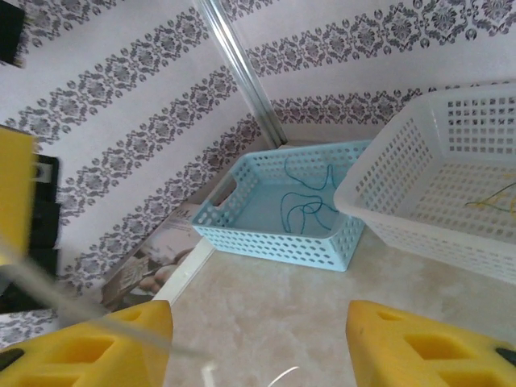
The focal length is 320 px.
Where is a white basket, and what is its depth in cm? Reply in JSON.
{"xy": [443, 155], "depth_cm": 49.8}
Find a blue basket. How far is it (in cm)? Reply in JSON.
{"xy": [243, 219], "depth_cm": 64.4}
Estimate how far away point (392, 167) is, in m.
0.450
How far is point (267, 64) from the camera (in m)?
0.717
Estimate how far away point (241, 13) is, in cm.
66.1
